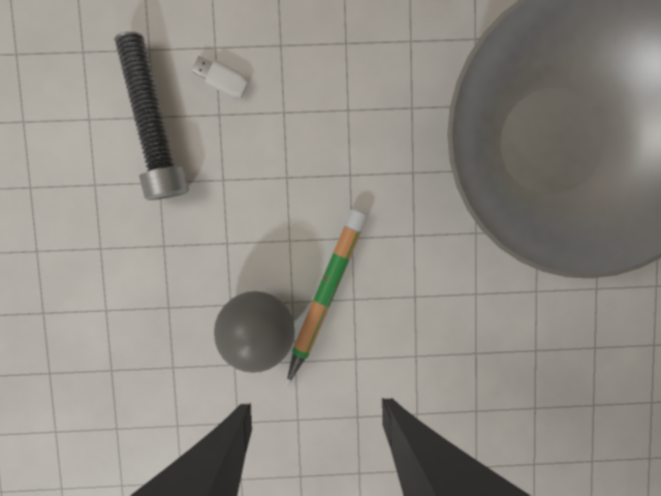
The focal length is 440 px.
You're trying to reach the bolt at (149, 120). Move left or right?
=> left
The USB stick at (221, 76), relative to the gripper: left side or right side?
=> left
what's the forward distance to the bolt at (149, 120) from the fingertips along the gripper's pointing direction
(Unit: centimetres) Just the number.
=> 14.2
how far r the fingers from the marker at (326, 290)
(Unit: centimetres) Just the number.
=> 15.5
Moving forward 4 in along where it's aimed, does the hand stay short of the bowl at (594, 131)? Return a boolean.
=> true
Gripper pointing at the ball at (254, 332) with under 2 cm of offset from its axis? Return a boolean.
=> false
